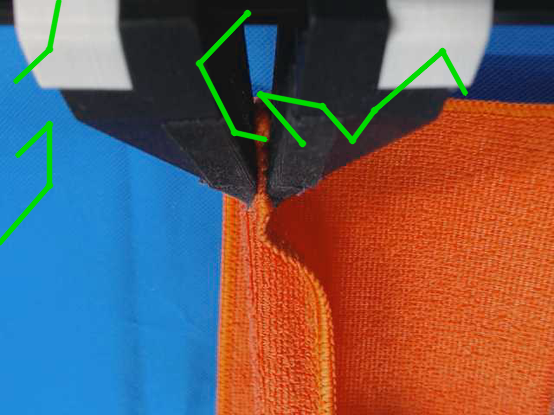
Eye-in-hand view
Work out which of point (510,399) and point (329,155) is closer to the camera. Point (329,155).
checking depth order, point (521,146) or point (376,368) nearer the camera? Point (521,146).
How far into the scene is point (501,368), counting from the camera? Around 21.4 cm.
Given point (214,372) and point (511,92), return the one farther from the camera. Point (214,372).
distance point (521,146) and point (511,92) Around 2.1 cm.
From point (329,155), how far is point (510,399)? Around 16.4 cm.
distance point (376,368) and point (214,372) Around 7.1 cm.
